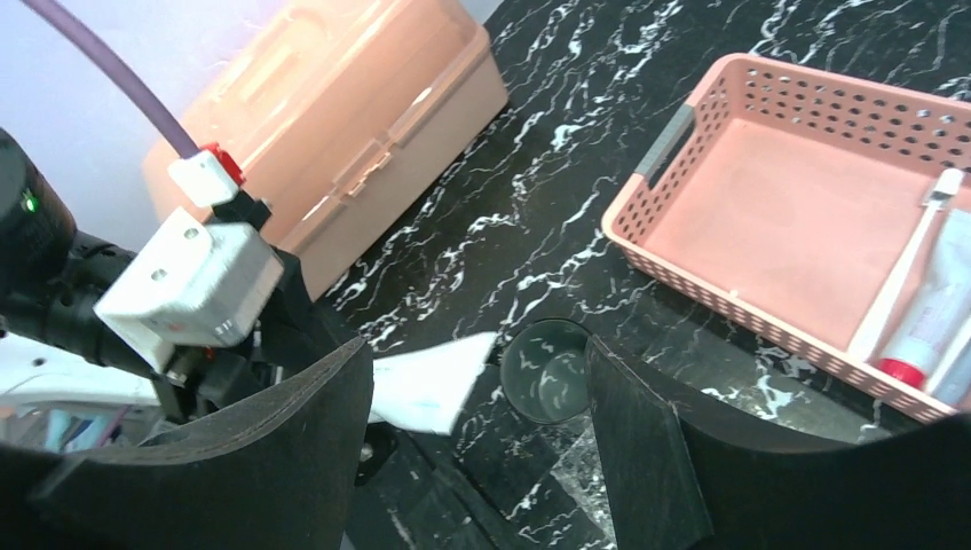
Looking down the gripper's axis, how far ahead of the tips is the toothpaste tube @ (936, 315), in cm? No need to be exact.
Approx. 12 cm
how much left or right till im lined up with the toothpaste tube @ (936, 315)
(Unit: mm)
338 mm right
